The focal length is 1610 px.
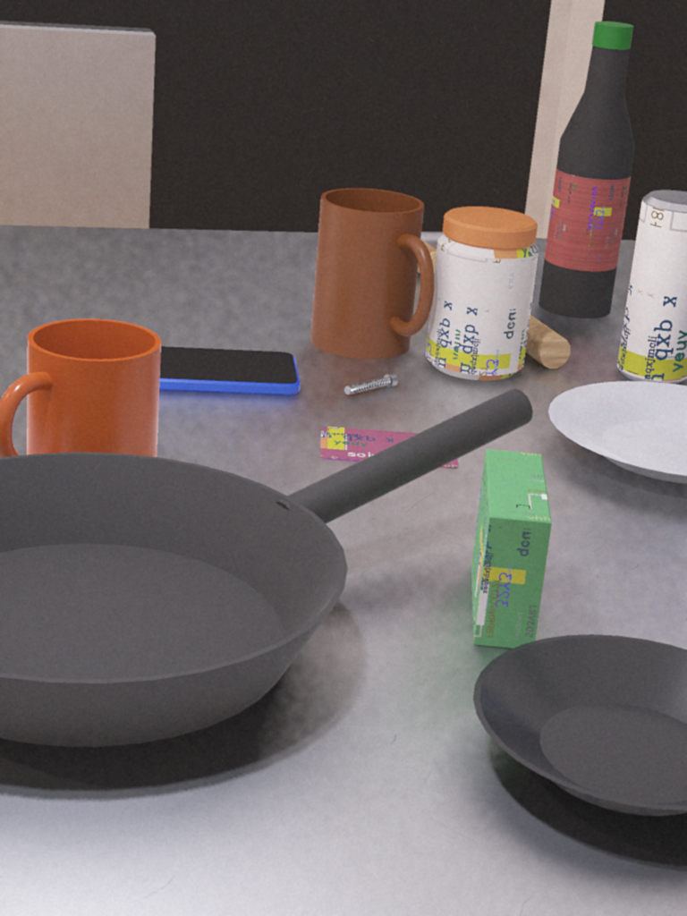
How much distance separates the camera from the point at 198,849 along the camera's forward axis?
0.621 metres

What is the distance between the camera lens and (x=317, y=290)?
118.4 cm

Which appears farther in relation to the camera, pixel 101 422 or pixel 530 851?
pixel 101 422

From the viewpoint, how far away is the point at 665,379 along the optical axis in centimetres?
117.1

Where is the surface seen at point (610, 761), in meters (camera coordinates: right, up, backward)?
(0.115, -0.131, -0.694)

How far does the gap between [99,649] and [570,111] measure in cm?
213.9

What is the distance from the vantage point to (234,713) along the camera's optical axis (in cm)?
71.1

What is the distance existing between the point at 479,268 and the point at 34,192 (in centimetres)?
157.0

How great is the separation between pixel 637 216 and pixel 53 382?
3568 mm

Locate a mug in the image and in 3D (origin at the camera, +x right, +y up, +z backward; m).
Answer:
(87, 389), at (-0.140, 0.037, -0.881)

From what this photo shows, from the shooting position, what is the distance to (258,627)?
780 millimetres

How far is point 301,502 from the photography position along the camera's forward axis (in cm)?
82.4

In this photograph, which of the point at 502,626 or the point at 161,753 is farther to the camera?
the point at 502,626

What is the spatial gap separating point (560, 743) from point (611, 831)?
0.194ft

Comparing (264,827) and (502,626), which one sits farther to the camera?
(502,626)

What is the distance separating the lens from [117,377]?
88.3cm

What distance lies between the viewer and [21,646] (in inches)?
29.35

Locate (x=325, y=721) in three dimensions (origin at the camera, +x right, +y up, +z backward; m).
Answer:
(-0.008, -0.117, -0.714)

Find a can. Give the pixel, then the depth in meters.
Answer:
(657, 293), 1.148 meters
